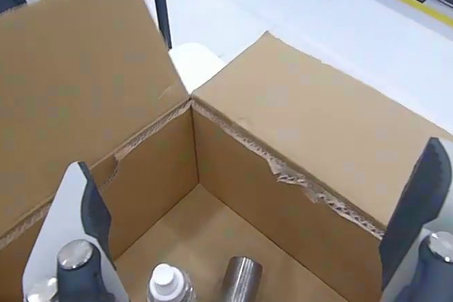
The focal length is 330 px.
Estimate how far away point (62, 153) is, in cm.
24.6
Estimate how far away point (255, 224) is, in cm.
39.3
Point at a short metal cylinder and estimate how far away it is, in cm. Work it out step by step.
Position in the image: (242, 285)
Opposite edges: (222, 281), (258, 290)
Size in the image = sqrt((258 - 222)**2 + (290 - 281)**2) = 37 px
True size ~ 3.7 cm
Depth = focal length * true size / size in the image = 330 * 3.7 / 37 = 33.0 cm
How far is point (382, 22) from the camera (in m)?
1.868
